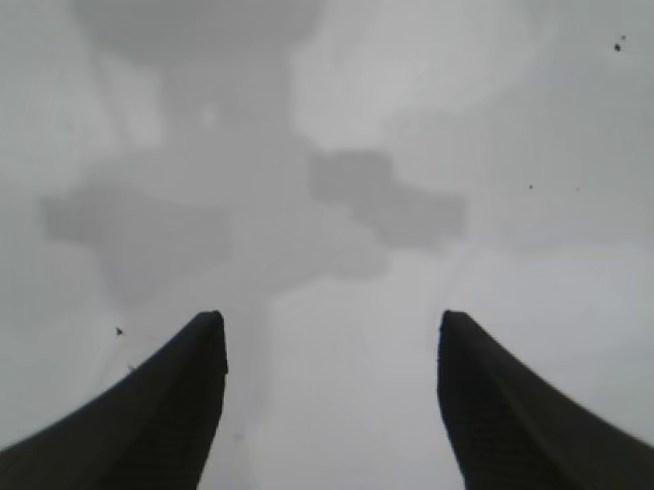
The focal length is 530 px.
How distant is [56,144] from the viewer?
0.207 m

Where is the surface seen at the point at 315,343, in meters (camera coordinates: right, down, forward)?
(-0.008, 0.051, 0.238)

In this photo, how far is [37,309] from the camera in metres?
0.230

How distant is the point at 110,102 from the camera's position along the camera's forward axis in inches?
7.93

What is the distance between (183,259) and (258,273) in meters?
0.032

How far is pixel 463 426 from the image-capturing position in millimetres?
106

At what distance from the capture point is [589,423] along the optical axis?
3.10 inches

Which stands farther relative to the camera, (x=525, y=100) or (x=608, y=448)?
(x=525, y=100)

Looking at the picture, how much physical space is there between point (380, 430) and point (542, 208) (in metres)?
0.127

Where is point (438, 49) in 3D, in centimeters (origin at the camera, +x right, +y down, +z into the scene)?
(3.9, -6.8, 19.6)

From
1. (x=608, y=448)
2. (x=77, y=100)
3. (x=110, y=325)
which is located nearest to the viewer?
(x=608, y=448)

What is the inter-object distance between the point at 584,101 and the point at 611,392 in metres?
0.136

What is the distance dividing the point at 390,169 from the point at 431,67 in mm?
41

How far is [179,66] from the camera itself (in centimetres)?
19.7

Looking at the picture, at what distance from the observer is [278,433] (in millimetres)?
254

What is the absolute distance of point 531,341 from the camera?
0.239 metres

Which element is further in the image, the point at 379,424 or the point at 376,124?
the point at 379,424

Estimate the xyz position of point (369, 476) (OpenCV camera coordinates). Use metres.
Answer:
(0.018, 0.121, 0.263)

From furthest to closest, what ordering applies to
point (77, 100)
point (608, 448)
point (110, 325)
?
point (110, 325)
point (77, 100)
point (608, 448)

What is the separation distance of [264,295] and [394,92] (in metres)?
0.101

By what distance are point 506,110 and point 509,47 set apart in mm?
23

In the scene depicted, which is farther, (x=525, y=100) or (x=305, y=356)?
(x=305, y=356)

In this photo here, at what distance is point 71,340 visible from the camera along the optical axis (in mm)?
235
